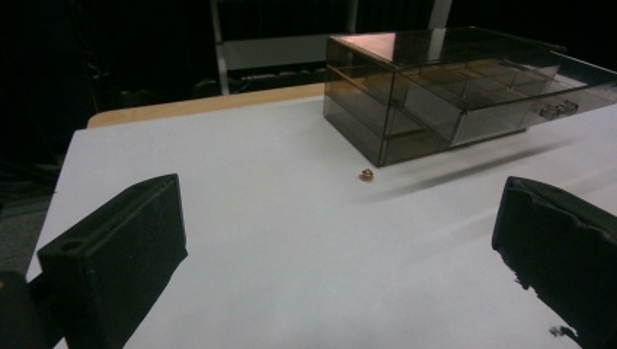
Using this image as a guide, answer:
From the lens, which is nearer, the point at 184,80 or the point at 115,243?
the point at 115,243

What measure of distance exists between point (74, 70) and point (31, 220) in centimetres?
57.8

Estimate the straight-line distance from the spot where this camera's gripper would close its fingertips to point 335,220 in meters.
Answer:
0.16

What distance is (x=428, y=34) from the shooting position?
0.40m

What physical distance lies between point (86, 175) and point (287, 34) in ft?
5.69

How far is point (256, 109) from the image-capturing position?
44.1 cm

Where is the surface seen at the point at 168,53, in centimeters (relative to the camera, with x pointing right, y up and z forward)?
(-74.8, 64.9, 167.3)

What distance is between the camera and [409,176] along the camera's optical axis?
1.066 feet

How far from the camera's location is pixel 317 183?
311 mm

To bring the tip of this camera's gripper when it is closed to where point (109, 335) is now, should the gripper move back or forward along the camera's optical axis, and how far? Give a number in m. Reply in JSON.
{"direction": "back", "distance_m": 0.053}

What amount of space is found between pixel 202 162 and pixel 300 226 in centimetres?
14.0

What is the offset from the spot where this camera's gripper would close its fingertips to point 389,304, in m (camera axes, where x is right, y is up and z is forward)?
(0.044, -0.079, 0.096)

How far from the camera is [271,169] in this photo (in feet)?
1.08

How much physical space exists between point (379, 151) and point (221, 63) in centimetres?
155.3

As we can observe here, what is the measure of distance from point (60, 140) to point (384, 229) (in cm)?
149.1

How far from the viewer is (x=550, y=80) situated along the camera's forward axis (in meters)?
0.35

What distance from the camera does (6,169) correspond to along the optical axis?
3.756 feet

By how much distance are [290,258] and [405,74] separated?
185 millimetres

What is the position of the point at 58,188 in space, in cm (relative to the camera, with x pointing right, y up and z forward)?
(-23.7, -1.3, 29.7)

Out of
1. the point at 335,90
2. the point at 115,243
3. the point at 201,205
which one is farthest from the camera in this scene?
the point at 335,90

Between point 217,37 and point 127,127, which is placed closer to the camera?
point 127,127

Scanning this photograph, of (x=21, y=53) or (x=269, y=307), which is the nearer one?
(x=269, y=307)

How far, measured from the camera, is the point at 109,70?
170.4cm

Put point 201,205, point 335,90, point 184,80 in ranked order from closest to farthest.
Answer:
point 201,205
point 335,90
point 184,80

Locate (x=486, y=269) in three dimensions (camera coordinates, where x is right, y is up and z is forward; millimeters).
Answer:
(132, -71, 233)

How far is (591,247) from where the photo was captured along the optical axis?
6.3 centimetres

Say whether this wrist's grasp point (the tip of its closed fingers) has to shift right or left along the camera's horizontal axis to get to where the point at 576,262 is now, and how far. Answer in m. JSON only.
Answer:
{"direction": "right", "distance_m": 0.047}
